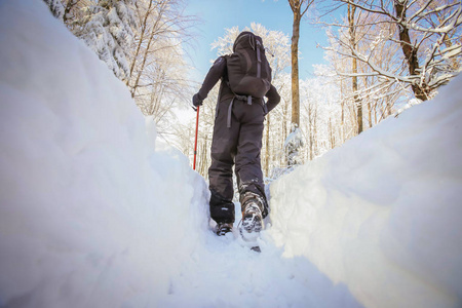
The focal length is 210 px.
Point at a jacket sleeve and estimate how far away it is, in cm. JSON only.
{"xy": [213, 77], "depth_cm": 176.9}
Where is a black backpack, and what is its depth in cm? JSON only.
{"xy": [248, 67], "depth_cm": 169.1}
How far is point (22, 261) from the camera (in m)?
0.605
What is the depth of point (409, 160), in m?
0.766
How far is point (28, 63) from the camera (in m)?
0.664
